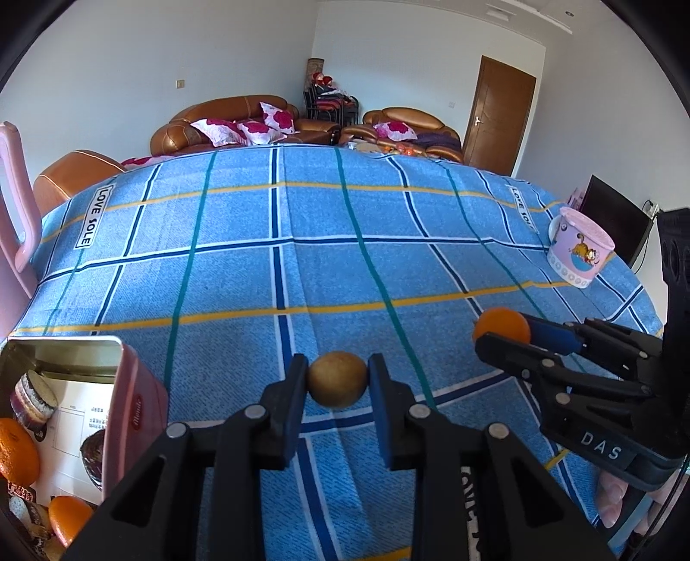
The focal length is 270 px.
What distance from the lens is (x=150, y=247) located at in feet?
0.669

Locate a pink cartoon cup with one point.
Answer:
(580, 246)

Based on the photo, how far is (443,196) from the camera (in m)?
0.304

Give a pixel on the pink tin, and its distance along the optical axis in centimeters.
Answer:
[134, 414], 8.2 centimeters

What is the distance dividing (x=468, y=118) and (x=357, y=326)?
4.222 metres

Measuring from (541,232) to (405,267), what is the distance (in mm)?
311

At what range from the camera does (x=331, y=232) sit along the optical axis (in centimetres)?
24.0

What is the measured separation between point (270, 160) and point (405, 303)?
224 millimetres

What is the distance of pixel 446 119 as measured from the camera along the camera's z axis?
9.871 ft

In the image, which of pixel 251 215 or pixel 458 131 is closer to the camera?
pixel 251 215

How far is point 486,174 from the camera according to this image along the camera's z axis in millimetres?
350

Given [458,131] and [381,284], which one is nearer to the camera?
[381,284]

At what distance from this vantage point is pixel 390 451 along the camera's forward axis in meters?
0.067

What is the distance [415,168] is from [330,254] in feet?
0.653

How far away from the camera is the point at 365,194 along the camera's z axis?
28.2cm

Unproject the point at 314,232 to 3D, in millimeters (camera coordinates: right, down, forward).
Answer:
(-22, -58, 238)

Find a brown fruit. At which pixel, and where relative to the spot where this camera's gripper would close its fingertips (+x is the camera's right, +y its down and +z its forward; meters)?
(337, 380), offset (0.000, 0.000, -0.027)

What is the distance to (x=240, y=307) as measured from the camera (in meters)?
0.174

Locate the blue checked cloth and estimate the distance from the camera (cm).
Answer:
(345,259), 22.2 cm

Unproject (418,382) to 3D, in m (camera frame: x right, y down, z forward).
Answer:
(0.050, 0.053, 0.150)

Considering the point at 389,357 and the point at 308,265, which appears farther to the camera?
the point at 308,265
